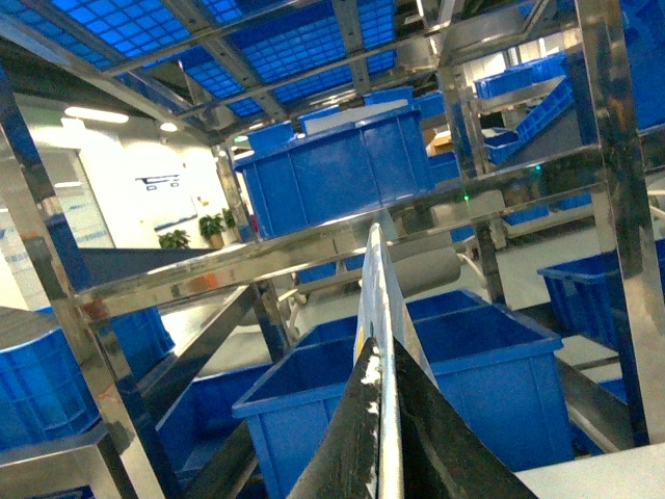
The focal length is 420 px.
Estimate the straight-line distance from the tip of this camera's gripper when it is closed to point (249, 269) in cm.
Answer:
42.3

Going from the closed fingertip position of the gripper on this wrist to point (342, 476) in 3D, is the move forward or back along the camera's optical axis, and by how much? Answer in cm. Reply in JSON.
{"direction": "back", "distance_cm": 4.0}

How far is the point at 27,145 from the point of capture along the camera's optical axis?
52.2 cm

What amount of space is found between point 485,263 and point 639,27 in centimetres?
72.9

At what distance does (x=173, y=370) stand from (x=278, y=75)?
26.13 inches

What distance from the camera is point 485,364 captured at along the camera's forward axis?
22.01 inches

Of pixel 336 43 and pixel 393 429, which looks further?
pixel 336 43

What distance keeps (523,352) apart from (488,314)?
336mm

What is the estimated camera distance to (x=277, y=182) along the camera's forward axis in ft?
2.555

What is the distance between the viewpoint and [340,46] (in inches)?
34.41

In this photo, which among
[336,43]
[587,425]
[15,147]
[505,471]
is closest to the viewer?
[505,471]

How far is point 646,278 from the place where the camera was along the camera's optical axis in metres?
0.452

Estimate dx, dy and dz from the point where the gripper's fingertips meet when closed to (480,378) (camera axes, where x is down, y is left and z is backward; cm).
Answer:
(14.4, -18.1, -46.9)

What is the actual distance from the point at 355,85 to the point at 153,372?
78.9 centimetres

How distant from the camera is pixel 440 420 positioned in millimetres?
70

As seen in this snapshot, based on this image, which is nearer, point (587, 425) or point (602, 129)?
point (602, 129)

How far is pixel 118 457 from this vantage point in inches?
23.26

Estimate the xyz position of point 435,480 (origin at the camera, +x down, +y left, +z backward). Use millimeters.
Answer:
(35, -15, -64)

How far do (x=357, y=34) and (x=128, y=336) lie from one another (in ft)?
2.422

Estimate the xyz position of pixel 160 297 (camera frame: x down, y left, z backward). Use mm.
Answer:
(51, 231, -531)

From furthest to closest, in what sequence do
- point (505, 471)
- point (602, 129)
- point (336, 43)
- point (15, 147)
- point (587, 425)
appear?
point (336, 43) → point (587, 425) → point (15, 147) → point (602, 129) → point (505, 471)

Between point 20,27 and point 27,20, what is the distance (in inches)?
0.58

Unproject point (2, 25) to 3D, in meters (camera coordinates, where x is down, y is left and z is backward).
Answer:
(-0.327, 0.477, -0.587)

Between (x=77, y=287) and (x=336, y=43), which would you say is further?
(x=336, y=43)

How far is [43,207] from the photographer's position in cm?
52.2

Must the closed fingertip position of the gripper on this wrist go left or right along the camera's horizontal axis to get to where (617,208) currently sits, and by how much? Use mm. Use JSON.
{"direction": "right", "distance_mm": 282}

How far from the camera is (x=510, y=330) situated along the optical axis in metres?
0.737
